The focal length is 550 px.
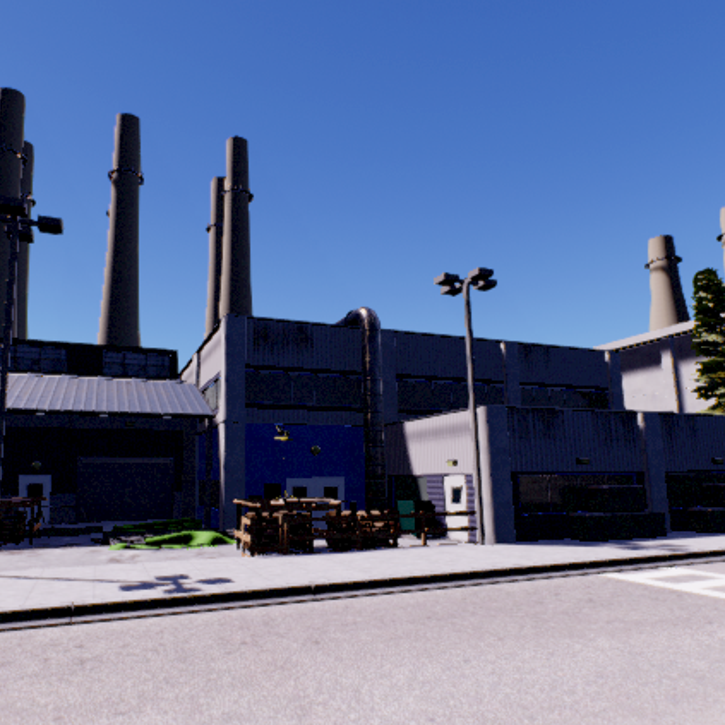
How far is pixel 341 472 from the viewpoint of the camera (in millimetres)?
26452

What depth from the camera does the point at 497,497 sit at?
20.2 meters

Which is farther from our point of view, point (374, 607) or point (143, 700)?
point (374, 607)

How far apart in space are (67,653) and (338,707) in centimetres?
463

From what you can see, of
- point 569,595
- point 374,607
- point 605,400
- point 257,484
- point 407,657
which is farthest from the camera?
point 605,400

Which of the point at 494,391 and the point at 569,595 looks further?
the point at 494,391

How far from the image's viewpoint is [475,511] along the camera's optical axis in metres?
20.4

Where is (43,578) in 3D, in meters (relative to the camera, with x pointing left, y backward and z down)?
(7.99, -12.70, 5.44)

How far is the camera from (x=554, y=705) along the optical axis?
645 cm

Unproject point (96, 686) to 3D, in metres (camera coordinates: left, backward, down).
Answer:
(3.48, -6.62, 4.25)

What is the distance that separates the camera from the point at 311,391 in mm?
26733

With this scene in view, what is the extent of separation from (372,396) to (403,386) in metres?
2.98

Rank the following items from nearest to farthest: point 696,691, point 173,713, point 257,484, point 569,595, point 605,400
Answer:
point 173,713, point 696,691, point 569,595, point 257,484, point 605,400

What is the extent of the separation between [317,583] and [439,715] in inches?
255

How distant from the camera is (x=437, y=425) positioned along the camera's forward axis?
23.7 m

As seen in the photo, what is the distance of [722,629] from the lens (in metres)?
9.83

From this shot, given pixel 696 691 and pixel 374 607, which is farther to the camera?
pixel 374 607

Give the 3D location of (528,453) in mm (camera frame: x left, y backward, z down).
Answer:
(-6203, -21460, 3561)

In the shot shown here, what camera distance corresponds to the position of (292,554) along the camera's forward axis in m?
17.0

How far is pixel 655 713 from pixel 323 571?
888 centimetres

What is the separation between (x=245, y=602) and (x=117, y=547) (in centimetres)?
1024

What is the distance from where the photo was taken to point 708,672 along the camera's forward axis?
25.2 ft

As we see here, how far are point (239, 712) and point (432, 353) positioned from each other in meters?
25.2
